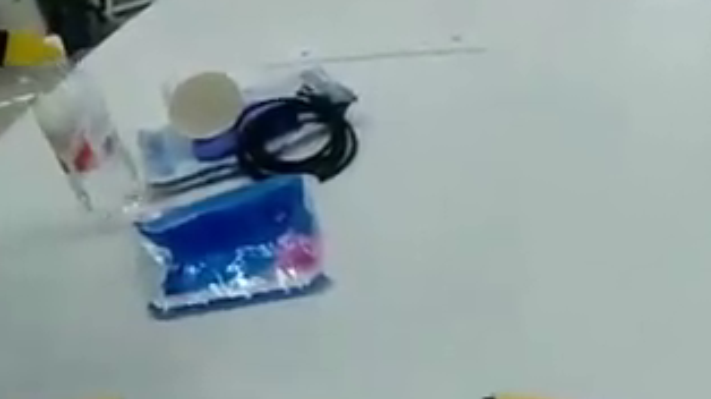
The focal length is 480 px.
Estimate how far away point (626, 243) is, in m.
0.253
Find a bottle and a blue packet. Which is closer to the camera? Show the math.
Bottle: at (103, 177), depth ~ 37.5 cm
Blue packet: at (243, 245), depth ~ 31.4 cm
Depths: 31.4 < 37.5
Closer: blue packet
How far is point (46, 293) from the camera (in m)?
0.321
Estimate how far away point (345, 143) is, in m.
0.365
